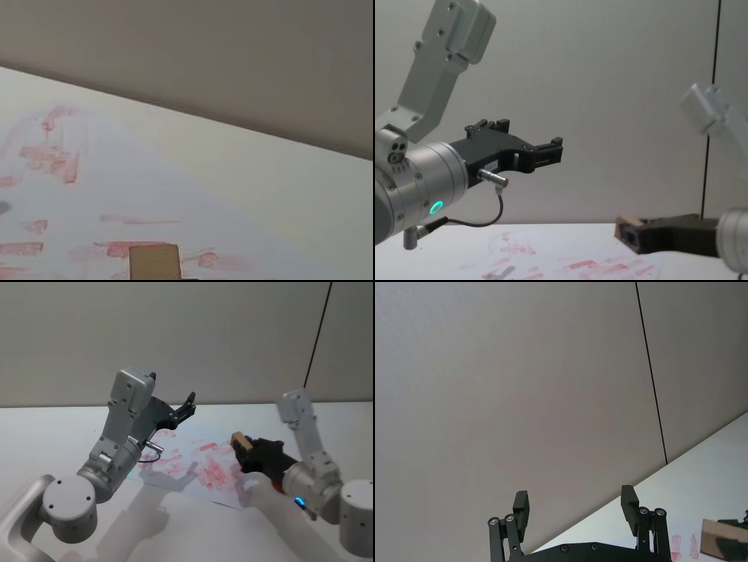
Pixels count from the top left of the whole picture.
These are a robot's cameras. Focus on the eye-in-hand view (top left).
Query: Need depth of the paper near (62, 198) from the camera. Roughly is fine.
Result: 339 millimeters
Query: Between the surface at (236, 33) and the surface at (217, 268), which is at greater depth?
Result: The surface at (236, 33)
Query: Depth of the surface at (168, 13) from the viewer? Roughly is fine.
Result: 396 millimeters
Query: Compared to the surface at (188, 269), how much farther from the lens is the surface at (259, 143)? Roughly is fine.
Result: 93 millimeters
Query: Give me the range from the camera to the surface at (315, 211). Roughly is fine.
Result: 343 millimeters
